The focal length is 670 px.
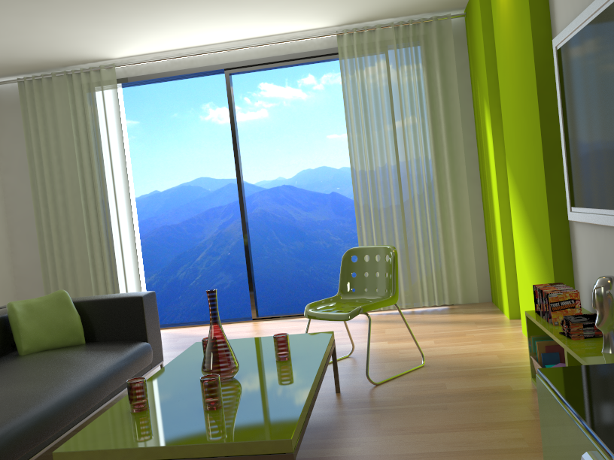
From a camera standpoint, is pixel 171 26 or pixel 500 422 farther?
pixel 171 26

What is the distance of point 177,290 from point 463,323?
312 inches

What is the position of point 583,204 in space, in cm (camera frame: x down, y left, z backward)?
(-12, -132, -321)

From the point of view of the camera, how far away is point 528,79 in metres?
3.78

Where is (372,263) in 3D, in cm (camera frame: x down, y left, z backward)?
(22, -42, -431)

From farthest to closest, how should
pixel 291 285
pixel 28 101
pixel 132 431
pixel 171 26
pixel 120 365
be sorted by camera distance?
1. pixel 291 285
2. pixel 28 101
3. pixel 171 26
4. pixel 120 365
5. pixel 132 431

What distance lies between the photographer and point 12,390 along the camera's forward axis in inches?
119

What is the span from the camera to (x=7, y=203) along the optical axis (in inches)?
262

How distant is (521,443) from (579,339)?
0.50 m

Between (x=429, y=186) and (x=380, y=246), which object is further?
(x=429, y=186)

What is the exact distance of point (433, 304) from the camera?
610cm

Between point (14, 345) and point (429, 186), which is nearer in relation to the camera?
point (14, 345)

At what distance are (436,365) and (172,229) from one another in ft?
29.1

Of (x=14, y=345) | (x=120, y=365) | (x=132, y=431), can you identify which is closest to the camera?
(x=132, y=431)

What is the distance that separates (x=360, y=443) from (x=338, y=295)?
154cm

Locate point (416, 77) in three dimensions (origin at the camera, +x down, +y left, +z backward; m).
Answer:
(-1.35, -0.97, -5.97)

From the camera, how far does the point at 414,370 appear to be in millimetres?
4040

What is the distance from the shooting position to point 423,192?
19.9ft

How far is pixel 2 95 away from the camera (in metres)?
6.61

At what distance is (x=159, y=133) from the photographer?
12234mm

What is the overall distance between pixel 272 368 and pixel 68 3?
3093 mm

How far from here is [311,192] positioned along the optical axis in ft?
41.0

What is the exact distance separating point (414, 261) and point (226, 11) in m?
2.69
